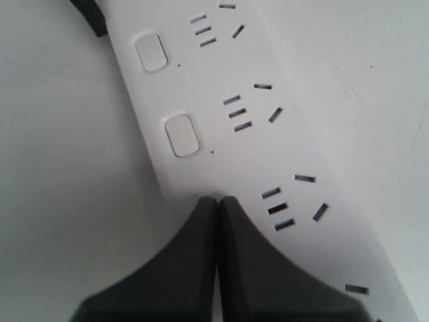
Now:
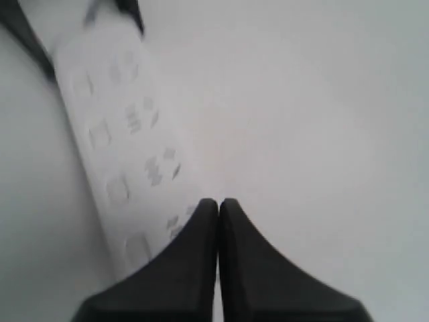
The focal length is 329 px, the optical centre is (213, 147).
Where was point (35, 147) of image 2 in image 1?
[47, 86]
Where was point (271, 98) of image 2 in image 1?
out of view
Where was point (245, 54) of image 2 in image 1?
out of view
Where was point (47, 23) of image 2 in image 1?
out of view
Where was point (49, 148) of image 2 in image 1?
[71, 89]
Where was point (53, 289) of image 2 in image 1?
out of view
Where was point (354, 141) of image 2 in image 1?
out of view
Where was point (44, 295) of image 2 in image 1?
out of view
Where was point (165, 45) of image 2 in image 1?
out of view
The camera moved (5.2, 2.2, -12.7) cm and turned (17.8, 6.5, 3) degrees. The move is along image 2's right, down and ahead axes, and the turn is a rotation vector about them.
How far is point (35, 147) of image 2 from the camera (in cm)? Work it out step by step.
Same point in image 1: (47, 86)
Lens distortion: small
Without the rotation = (47, 86) rotated by (-17.8, -6.5, -3) degrees = (-2, 199)
Disparity in y = 199 - 147 = 52 px
Pixels from centre = 199 - 147 = 52 px
Depth = (focal length * move down - pixels from centre * move ahead) / disparity = (329 * 2.2 - 52 * (-12.7)) / 52 = (723.8 - (-660.4)) / 52 = 1384.2 / 52 = 26.6 cm
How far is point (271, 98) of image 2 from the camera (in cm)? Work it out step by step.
Same point in image 1: out of view, so can't triangulate
Depth ≈ 28.4 cm
